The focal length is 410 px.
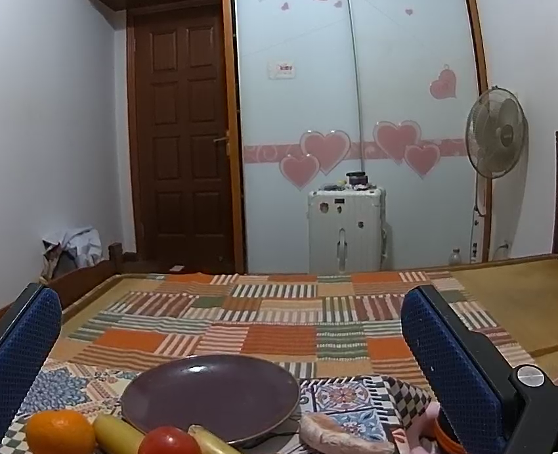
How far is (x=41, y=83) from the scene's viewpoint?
187.2 cm

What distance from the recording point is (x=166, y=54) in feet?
9.174

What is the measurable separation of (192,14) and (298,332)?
2607 millimetres

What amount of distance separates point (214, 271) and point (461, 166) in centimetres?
183.5

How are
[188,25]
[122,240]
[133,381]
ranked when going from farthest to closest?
1. [122,240]
2. [188,25]
3. [133,381]

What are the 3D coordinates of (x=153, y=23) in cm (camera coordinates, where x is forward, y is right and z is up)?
(276.1, -95.6, 157.3)

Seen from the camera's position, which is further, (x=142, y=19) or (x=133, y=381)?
(x=142, y=19)

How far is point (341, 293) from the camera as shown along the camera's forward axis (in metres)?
1.338

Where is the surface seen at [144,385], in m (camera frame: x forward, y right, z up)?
(0.443, -0.154, -0.194)

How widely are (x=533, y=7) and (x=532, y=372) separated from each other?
205.4 centimetres

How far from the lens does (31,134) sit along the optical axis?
1.824 meters

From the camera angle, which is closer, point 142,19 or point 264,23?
point 264,23

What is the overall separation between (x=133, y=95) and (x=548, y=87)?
109.36 inches

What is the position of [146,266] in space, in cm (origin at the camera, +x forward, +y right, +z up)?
(301.9, -101.6, -31.9)

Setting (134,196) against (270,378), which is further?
(134,196)

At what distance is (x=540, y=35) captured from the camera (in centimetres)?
143.8

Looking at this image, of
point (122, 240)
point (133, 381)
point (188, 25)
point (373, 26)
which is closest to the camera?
point (133, 381)

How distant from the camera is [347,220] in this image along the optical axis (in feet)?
6.382

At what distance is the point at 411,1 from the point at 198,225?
2.140 metres

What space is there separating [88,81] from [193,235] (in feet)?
4.485

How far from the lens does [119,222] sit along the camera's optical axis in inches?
118.27

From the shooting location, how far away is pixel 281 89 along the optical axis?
2.243m

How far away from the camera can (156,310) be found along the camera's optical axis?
3.976ft
